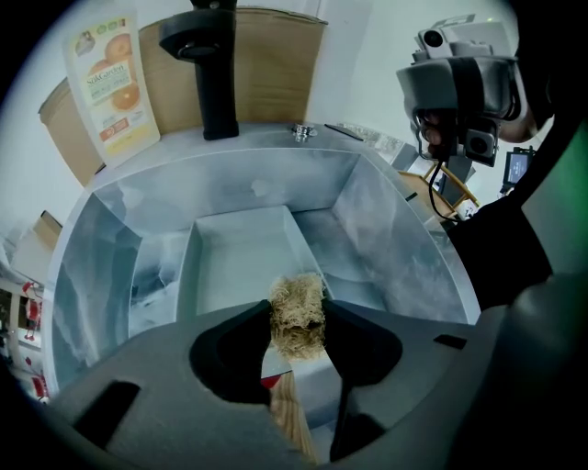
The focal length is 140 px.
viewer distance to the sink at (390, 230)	7 inches
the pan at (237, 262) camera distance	8 inches
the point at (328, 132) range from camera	8 inches
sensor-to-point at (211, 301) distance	6 inches
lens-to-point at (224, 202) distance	8 inches
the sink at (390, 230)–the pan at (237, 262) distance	9 inches
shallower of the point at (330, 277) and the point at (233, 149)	The point at (233, 149)
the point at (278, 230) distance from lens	10 inches
